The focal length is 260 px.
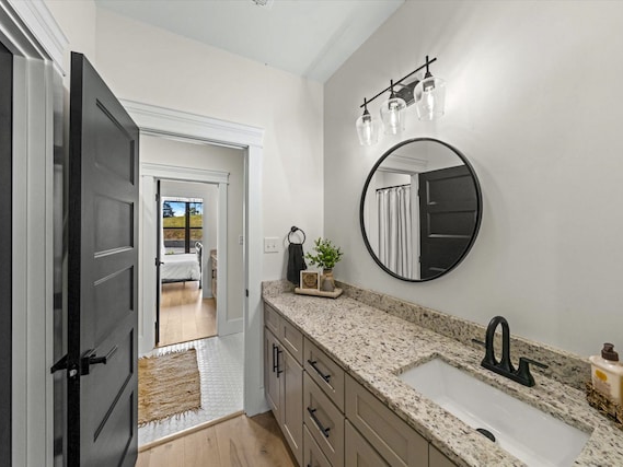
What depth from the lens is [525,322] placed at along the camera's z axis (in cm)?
98

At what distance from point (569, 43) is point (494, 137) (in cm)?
34

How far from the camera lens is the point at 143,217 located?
2.98 meters

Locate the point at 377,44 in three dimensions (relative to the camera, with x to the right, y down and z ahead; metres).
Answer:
(0.44, -1.27, 1.72)

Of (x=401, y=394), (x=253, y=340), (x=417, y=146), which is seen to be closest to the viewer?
(x=401, y=394)

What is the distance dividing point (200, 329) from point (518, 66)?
4.07 metres

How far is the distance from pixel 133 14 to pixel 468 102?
6.68 ft

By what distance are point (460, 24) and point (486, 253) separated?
1082 mm

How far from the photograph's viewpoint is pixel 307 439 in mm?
1343

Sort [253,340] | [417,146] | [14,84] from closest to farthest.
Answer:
[14,84] < [417,146] < [253,340]

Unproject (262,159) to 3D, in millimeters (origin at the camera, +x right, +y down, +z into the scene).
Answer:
(-383, -584, 2042)

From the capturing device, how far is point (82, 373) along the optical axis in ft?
2.97

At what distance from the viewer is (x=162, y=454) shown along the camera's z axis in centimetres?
165

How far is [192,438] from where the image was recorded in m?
1.78

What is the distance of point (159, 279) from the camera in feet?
10.7

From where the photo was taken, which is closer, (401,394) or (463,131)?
(401,394)

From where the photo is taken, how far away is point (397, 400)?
2.54 ft

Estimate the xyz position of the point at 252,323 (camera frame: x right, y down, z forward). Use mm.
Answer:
(-454, 698, 2016)

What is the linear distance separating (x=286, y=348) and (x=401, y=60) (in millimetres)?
1873

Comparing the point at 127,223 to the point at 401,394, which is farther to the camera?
the point at 127,223

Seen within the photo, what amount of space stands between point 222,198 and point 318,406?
2889 millimetres

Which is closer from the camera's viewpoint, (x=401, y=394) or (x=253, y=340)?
(x=401, y=394)

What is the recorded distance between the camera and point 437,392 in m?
1.04
